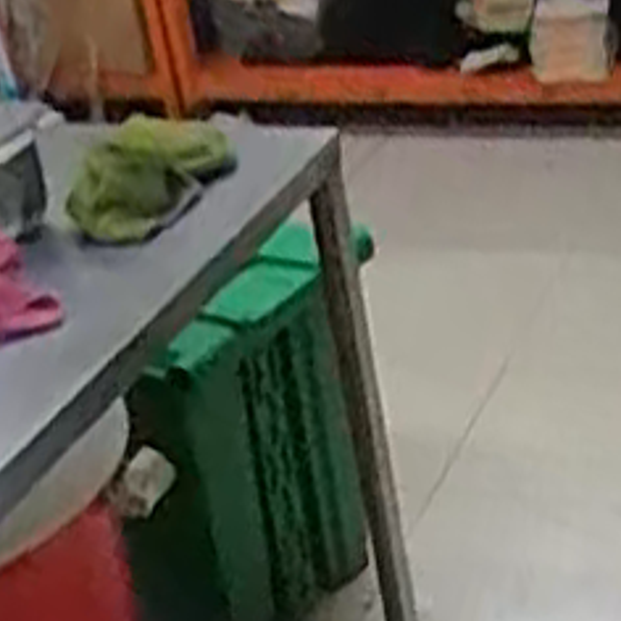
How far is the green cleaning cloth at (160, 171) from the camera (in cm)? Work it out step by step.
Opposite edges: (79, 235), (212, 121)
Physical size ≈ 16.4 cm
Size in the image = √((212 - 79)² + (235 - 121)²) = 175 px
Focal length ≈ 1610 px
Distance = focal length × physical size / size in the image = 1610 × 16.4 / 175 = 150.9 cm
